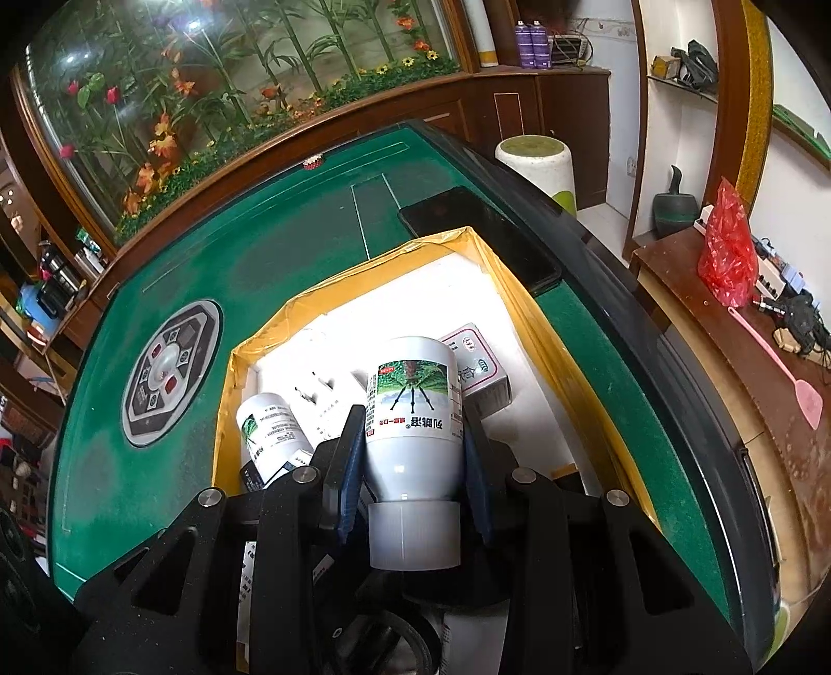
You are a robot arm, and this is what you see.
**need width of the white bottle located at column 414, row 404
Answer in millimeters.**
Just about 30 mm.

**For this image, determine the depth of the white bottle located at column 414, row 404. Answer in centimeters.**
About 9.7 cm from the camera.

